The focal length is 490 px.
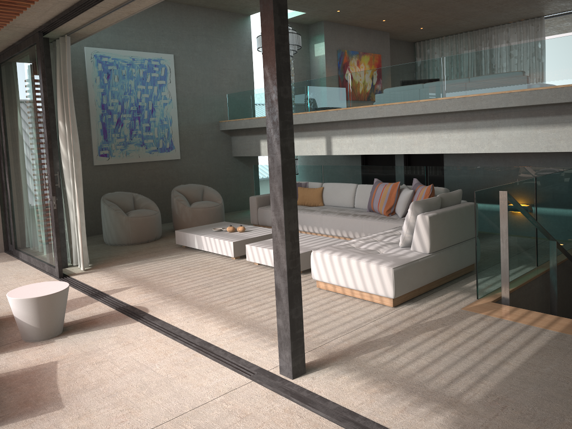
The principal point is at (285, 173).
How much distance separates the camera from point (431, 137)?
23.4ft

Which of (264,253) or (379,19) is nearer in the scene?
(264,253)

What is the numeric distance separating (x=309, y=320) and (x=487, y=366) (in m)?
1.46

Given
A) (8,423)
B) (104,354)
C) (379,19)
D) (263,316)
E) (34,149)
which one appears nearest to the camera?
(8,423)

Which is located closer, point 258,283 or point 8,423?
point 8,423

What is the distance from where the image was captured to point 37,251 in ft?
21.4

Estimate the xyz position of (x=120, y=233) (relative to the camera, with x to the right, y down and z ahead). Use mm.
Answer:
(-2560, 938, 7630)

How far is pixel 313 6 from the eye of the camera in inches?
415

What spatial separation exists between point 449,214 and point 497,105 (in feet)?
6.62

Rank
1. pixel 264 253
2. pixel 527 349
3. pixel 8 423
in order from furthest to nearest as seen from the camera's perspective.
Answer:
pixel 264 253 > pixel 527 349 > pixel 8 423

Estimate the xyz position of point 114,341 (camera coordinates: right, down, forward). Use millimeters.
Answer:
(-1375, 1348, 3963)

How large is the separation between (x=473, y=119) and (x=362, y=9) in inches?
208

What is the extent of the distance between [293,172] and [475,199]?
208 centimetres

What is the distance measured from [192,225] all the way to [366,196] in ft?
9.81

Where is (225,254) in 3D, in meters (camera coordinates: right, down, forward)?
(-0.79, 1.06, 6.44)

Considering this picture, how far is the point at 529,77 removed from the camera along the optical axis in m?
6.00

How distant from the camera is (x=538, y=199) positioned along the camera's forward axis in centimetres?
534

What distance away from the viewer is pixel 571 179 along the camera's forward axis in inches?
238

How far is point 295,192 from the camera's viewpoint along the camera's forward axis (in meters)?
3.12

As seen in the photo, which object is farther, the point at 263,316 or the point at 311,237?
the point at 311,237

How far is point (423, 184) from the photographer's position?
7885mm

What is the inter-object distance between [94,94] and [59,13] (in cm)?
365

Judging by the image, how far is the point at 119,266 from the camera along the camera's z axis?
6.34m
